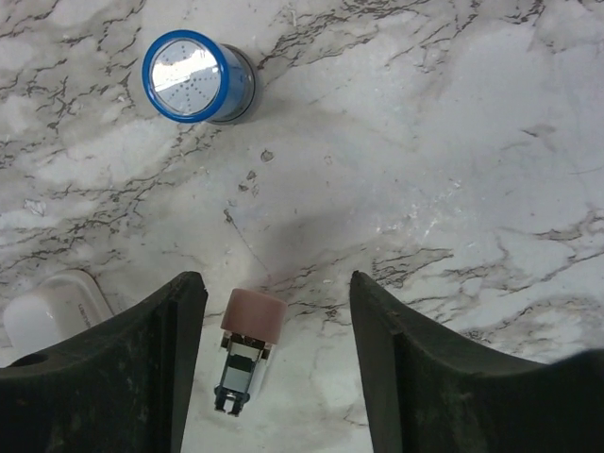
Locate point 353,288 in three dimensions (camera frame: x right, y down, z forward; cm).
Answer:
(1.7, 2.1, 13.9)

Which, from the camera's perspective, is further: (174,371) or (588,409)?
(174,371)

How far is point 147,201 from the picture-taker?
7.85 inches

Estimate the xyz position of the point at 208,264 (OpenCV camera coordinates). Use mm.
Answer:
(-48, 19, 207)

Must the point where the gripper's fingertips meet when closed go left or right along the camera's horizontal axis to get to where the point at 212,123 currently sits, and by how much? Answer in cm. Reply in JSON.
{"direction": "left", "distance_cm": 3.0}

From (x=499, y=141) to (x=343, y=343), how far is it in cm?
12.5

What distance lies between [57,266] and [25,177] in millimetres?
48

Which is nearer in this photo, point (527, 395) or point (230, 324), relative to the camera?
point (527, 395)

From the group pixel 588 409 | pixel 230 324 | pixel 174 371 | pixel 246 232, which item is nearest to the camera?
pixel 588 409

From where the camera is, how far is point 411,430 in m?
0.073

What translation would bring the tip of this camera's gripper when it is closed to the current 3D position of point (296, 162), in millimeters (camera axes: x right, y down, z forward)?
(7, -49, 44)

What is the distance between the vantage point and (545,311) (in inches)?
8.25

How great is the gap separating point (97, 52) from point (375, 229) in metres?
0.152

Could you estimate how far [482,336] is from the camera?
0.214 meters

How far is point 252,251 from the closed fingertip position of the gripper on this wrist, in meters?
0.058

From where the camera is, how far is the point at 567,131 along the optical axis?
18.6 centimetres

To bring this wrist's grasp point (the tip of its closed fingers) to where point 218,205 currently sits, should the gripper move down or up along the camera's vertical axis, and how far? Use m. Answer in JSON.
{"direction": "up", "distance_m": 0.030}

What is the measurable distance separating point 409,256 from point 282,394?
0.104 m

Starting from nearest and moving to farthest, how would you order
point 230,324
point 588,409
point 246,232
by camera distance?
point 588,409 < point 230,324 < point 246,232

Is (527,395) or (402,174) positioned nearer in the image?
(527,395)

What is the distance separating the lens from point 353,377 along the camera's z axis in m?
0.223

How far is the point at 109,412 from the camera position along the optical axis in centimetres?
7.1

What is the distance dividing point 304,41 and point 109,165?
109 millimetres

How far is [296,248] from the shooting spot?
204mm

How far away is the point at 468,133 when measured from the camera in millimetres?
187

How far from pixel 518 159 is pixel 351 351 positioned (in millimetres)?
125

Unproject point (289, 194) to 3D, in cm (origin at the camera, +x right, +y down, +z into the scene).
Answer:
(-0.6, -1.5, 19.7)
